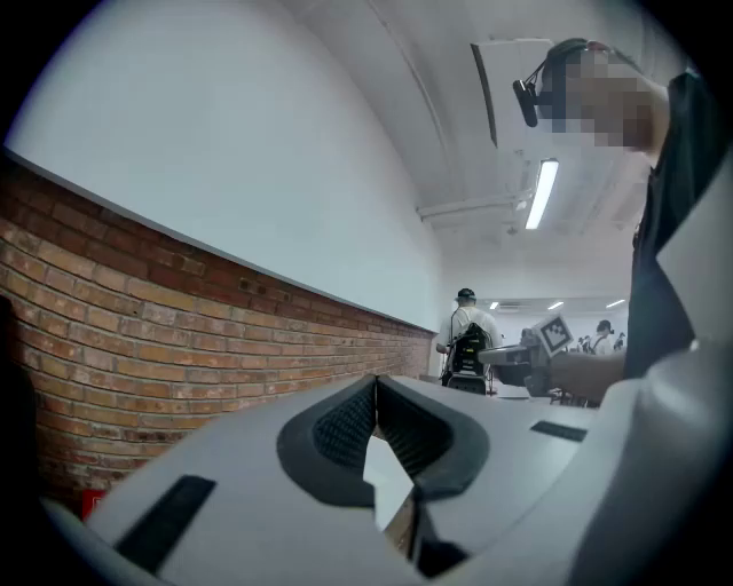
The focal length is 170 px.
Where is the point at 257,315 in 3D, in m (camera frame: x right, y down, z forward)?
(-0.453, 0.091, 0.619)

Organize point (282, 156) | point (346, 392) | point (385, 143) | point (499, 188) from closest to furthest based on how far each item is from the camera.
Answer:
point (346, 392) < point (282, 156) < point (385, 143) < point (499, 188)

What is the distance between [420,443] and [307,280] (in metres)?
0.679

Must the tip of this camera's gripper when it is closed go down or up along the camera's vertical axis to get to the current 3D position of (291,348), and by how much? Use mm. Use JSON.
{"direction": "down", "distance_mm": 209}

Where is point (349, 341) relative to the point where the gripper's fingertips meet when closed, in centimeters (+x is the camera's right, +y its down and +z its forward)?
(-14.0, 27.4, 100.9)

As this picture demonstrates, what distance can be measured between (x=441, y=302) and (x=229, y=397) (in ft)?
11.071

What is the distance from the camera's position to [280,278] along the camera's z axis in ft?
2.046

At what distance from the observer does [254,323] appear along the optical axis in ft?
1.999

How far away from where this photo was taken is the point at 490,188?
187.0 cm

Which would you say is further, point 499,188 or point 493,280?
point 493,280

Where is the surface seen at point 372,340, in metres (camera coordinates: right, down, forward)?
(0.025, 0.388, 1.363)

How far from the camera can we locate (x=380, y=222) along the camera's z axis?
1.201m

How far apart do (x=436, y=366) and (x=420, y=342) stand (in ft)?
3.122

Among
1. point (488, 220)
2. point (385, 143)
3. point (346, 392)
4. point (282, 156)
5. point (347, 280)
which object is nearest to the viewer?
point (346, 392)

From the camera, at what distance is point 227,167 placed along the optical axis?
1.206ft

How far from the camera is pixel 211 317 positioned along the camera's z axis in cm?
47.0

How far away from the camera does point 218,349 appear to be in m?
0.480

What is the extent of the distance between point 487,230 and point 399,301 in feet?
7.987

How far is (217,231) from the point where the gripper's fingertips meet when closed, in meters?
0.563

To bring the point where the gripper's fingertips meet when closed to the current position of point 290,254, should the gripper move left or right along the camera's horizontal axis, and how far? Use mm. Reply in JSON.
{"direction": "left", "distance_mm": 303}

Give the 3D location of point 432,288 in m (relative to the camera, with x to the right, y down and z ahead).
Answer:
(0.959, -0.057, 2.552)

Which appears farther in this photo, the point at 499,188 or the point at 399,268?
the point at 499,188

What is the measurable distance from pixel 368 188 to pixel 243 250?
3.017 feet

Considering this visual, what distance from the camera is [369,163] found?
108.3cm

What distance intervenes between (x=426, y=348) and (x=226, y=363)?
2873 millimetres

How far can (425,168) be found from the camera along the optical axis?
183.0cm

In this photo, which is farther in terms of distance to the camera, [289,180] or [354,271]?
[354,271]
